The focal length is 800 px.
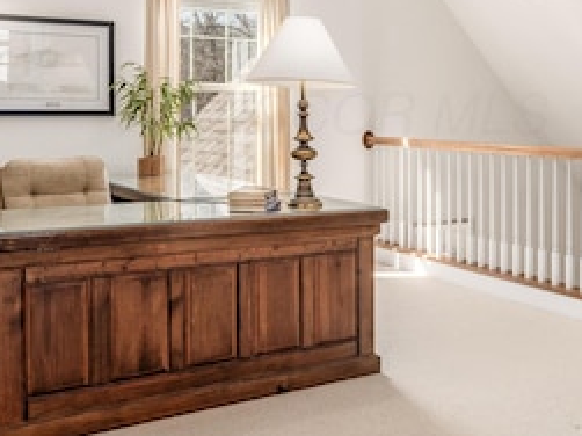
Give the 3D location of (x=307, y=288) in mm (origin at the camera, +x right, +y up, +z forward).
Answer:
(80, -290, 3458)

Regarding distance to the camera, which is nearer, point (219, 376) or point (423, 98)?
point (219, 376)

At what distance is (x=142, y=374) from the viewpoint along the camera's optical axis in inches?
125

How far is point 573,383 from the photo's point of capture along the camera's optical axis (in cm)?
346

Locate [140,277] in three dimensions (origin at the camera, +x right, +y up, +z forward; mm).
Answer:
(-547, -207, 3125)

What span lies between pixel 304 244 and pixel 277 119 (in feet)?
9.23

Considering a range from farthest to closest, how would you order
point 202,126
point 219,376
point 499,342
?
1. point 202,126
2. point 499,342
3. point 219,376

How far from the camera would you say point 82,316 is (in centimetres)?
304

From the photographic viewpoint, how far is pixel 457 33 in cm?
703

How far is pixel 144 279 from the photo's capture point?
10.3ft

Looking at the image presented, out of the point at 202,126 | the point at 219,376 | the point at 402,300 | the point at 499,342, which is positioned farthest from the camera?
the point at 202,126

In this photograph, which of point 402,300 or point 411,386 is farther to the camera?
point 402,300

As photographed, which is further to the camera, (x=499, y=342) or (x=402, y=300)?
(x=402, y=300)

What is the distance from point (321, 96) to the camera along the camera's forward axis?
6.40 m

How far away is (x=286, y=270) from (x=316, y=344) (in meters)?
0.36

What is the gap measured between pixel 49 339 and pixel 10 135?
2713 mm

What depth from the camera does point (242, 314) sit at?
10.9ft

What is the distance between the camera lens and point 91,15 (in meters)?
5.47

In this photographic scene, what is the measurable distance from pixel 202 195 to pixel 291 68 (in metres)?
1.10

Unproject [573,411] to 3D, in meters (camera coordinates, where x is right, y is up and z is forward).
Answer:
(1.12, -0.76, 3.14)

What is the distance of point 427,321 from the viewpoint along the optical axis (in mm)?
4521

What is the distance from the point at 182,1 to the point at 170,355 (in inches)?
132

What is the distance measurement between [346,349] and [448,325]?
3.43ft
